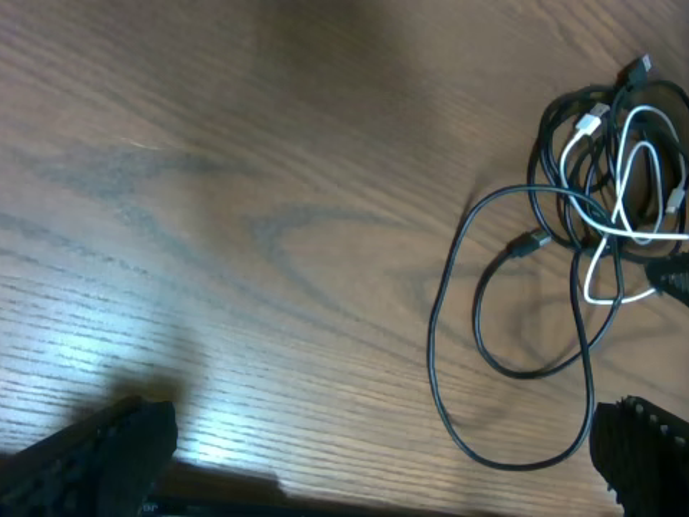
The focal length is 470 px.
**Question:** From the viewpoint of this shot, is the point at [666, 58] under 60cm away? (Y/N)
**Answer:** Y

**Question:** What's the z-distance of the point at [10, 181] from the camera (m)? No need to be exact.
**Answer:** Around 0.26m.

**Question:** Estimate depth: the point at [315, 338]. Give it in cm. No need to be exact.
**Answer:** Depth: 31cm.

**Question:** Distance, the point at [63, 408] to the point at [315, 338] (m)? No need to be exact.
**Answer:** roughly 0.15m

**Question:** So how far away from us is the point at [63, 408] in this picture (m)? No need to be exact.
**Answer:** 0.27m, roughly.

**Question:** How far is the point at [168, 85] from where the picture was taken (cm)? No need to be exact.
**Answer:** I'd estimate 27cm.

